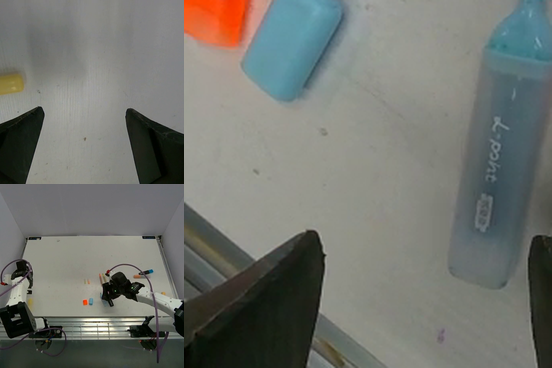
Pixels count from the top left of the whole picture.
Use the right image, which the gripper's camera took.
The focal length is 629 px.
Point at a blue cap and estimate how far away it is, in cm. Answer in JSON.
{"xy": [293, 35], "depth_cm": 20.9}
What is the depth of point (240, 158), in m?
0.254
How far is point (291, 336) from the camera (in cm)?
12.5
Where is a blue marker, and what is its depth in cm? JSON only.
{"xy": [506, 155], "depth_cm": 19.6}
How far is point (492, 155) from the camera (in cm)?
19.7
